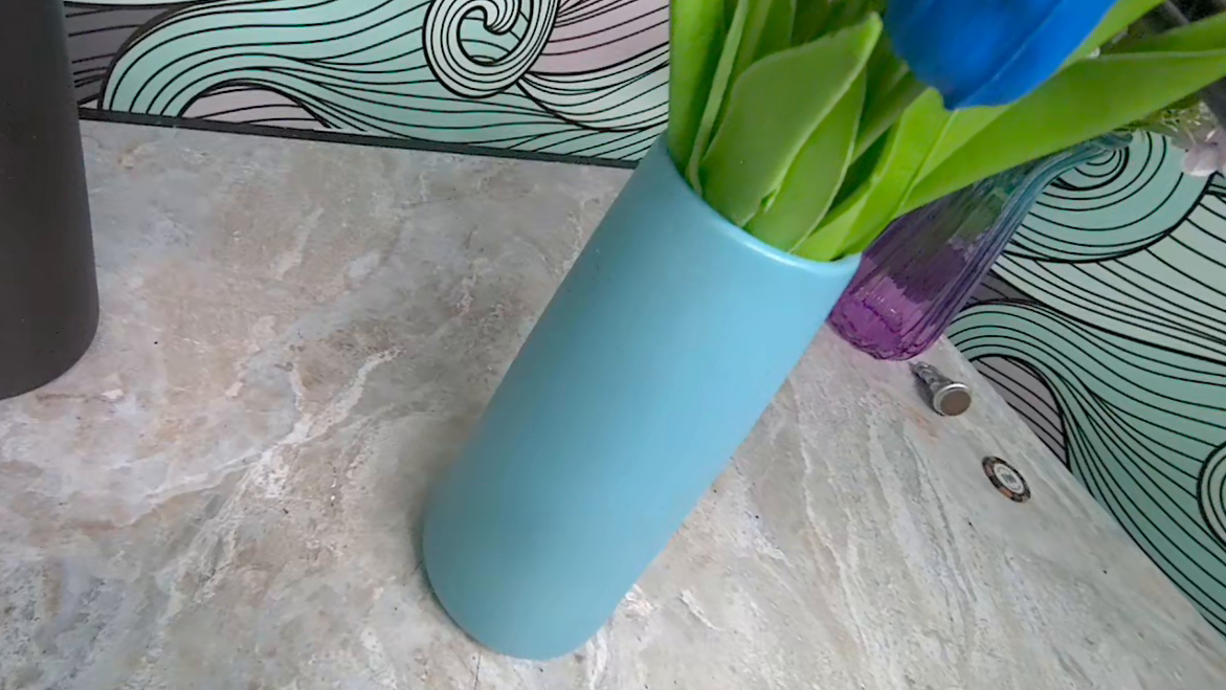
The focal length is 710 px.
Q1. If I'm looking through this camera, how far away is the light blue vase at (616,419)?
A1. 23.7 cm.

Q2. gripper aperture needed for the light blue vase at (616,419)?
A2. 8.3 cm.

